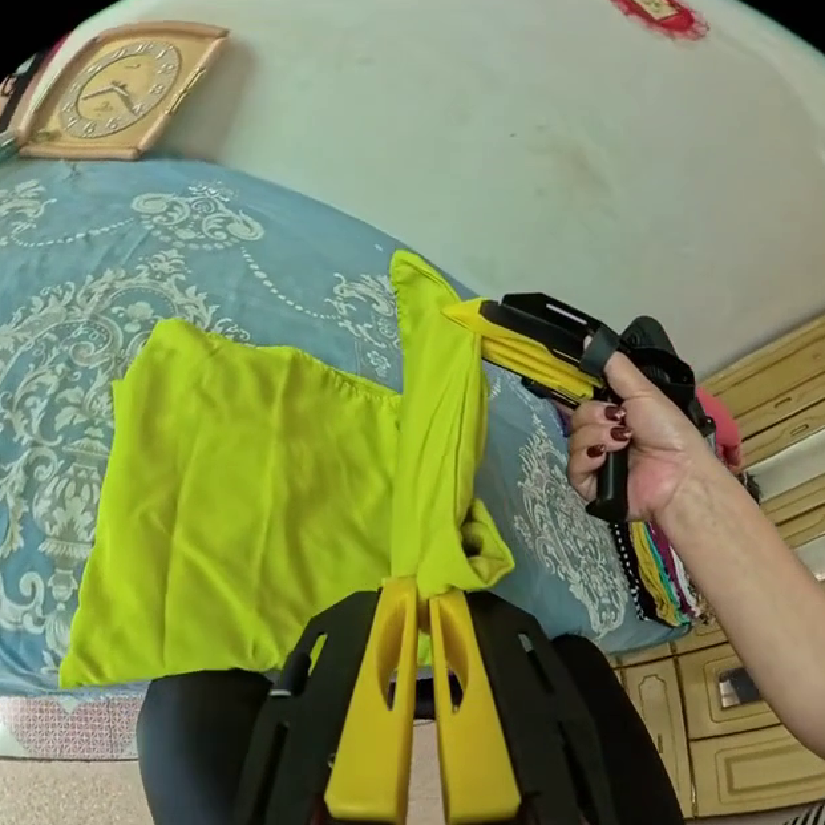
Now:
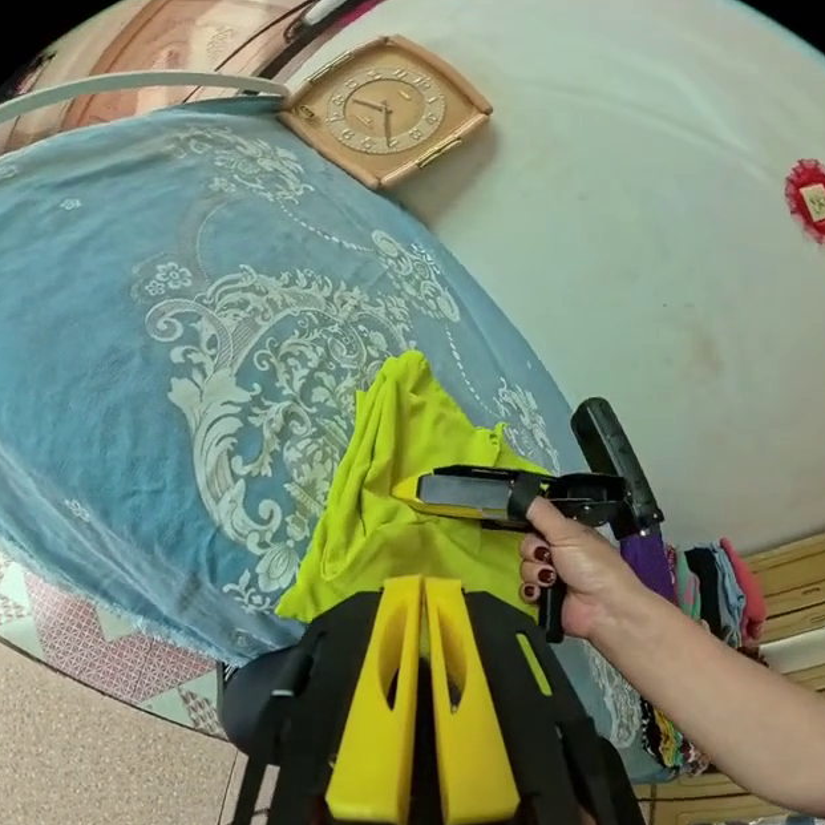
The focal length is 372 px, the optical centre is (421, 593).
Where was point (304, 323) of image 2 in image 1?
[40, 349]
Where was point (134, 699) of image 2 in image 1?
[115, 753]
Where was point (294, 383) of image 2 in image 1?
[32, 424]
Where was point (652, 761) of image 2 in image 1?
[657, 627]
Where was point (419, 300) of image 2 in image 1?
[200, 240]
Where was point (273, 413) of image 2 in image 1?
[13, 475]
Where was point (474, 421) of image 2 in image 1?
[292, 338]
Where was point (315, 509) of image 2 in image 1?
[80, 552]
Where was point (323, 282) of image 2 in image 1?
[64, 290]
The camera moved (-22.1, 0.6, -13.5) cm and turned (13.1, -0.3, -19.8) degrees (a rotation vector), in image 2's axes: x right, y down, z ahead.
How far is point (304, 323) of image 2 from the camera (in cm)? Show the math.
Same point in image 1: (40, 349)
Lens distortion: too large to triangulate
Estimated depth ≈ 52.7 cm
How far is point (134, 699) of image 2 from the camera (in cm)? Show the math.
Same point in image 1: (115, 753)
Lens distortion: too large to triangulate
Estimated depth ≈ 88.9 cm
